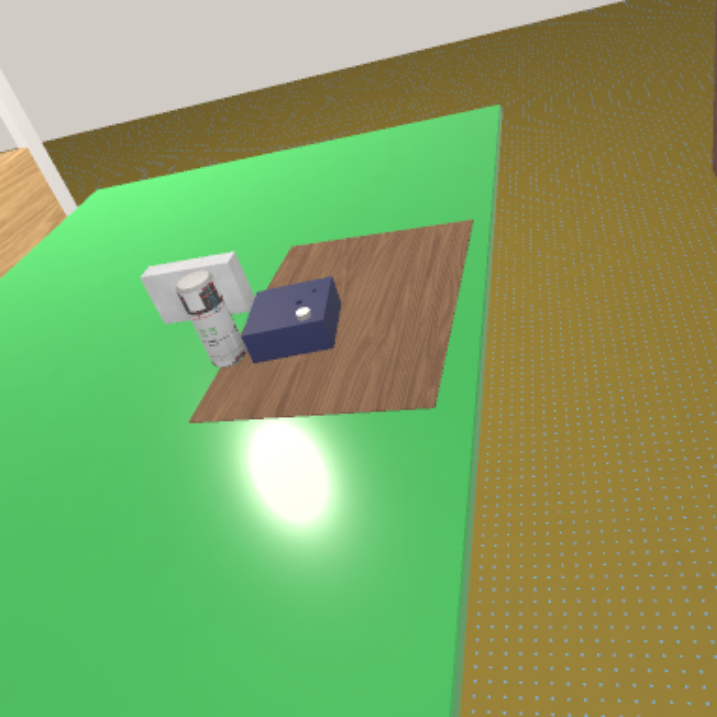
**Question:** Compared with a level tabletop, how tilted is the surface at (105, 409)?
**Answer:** 0°

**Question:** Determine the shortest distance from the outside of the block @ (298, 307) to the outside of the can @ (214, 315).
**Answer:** 14 millimetres

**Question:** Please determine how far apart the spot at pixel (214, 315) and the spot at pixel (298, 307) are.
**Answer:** 116 millimetres

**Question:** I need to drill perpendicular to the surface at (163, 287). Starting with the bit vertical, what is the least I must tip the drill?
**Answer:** 90°

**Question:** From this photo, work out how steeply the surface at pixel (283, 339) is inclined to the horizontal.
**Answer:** 89°

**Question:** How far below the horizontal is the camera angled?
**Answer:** 34°

